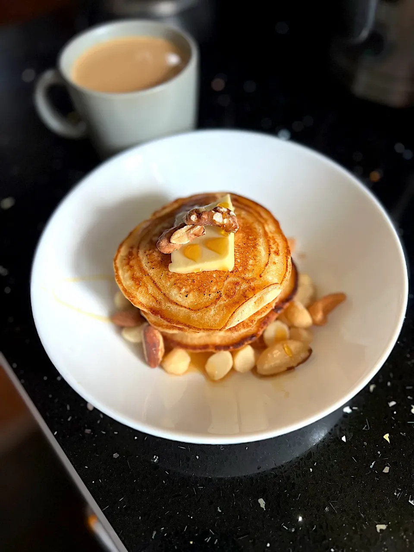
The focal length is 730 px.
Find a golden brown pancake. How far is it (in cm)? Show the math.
Pixel: (205, 286)
Endpoints: (117, 281), (290, 260)
Apparent size = √((290 − 117)² + (281 − 260)²) = 174 px
Actual size ≈ 9.7 cm
Depth = focal length × actual size / apparent size = 730 × 9.7 / 174 = 40.7 cm
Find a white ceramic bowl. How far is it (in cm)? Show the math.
Pixel: (324, 254)
Endpoints: (31, 299), (404, 274)
Apparent size = √((404 − 31)² + (299 − 274)²) = 374 px
Actual size ≈ 21.9 cm
Depth = focal length × actual size / apparent size = 730 × 21.9 / 374 = 42.7 cm
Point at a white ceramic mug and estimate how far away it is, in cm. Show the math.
Pixel: (122, 108)
Endpoints: (35, 105), (197, 83)
Apparent size = √((197 − 35)² + (105 − 83)²) = 163 px
Actual size ≈ 11.1 cm
Depth = focal length × actual size / apparent size = 730 × 11.1 / 163 = 49.7 cm
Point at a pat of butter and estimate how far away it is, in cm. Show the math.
Pixel: (207, 249)
Endpoints: (184, 273), (232, 205)
Apparent size = √((232 − 184)² + (273 − 205)²) = 83 px
Actual size ≈ 4.6 cm
Depth = focal length × actual size / apparent size = 730 × 4.6 / 83 = 40.5 cm
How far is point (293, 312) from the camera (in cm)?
43.2
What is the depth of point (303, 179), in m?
0.468
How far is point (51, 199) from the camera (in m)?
0.524
